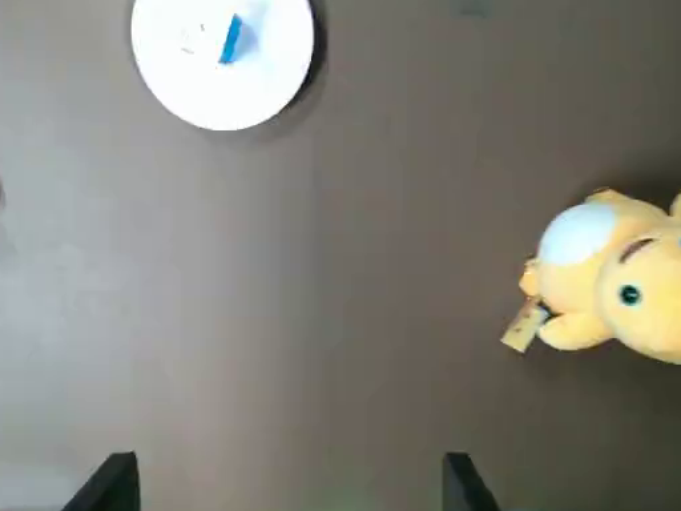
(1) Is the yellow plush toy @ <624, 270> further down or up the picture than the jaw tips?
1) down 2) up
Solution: 2
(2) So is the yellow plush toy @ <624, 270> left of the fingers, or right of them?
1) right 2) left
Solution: 1
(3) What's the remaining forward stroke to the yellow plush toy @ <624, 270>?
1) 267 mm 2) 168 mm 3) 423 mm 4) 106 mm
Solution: 1
